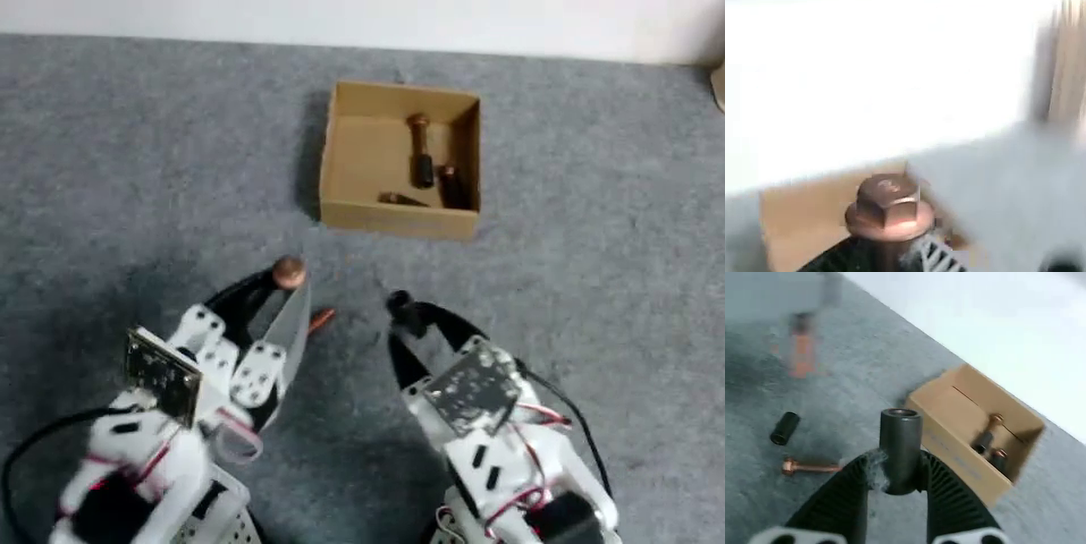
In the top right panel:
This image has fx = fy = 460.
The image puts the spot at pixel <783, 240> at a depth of 45cm.
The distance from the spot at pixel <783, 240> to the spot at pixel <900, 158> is 22cm.
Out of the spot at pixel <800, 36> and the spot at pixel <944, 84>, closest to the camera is the spot at pixel <800, 36>.
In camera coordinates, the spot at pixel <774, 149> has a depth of 56cm.
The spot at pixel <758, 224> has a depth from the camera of 47cm.
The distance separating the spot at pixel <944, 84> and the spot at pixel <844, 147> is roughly 17cm.
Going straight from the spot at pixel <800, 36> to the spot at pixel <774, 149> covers 14cm.
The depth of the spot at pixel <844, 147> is 61cm.
